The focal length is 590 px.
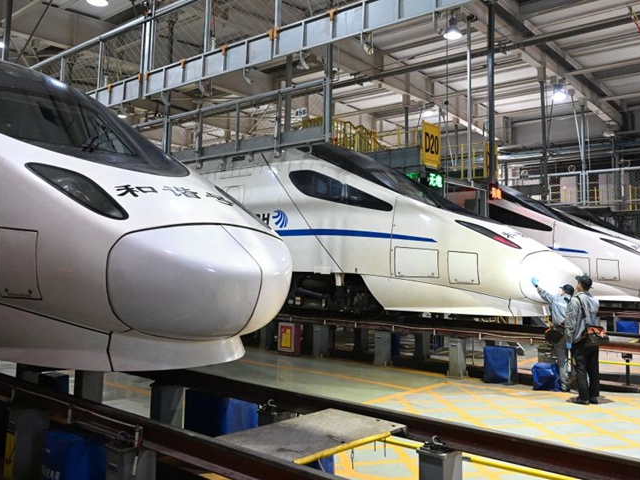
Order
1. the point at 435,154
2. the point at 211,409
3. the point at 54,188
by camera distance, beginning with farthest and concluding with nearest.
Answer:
the point at 435,154, the point at 211,409, the point at 54,188

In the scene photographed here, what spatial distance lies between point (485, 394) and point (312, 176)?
4159 mm

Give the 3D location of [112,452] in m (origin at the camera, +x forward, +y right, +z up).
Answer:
(3.38, -1.16, -1.19)

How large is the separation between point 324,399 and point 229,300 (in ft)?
4.07

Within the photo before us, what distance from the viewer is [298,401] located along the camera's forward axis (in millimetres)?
4398

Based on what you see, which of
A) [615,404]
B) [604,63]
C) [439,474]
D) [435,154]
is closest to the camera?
[439,474]

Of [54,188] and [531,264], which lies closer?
[54,188]

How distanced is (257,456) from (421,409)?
345 cm

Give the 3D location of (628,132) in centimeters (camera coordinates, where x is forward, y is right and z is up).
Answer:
(2309, 1226, 427)

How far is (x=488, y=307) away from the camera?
26.2 feet

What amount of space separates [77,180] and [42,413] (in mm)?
1606

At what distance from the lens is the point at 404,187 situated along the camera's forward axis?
29.1 ft

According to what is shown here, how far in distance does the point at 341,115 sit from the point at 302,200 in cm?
1490

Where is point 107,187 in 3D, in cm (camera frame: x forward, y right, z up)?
(391, -137, 34)

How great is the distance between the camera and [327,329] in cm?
968

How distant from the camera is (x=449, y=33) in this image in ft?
30.0

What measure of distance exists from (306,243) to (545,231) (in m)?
6.47

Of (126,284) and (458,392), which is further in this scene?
(458,392)

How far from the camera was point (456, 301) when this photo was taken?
8.09 m

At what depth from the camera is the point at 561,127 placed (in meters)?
25.0

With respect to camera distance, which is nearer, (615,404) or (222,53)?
(615,404)

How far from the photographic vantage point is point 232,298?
355 cm

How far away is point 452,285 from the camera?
8107 mm
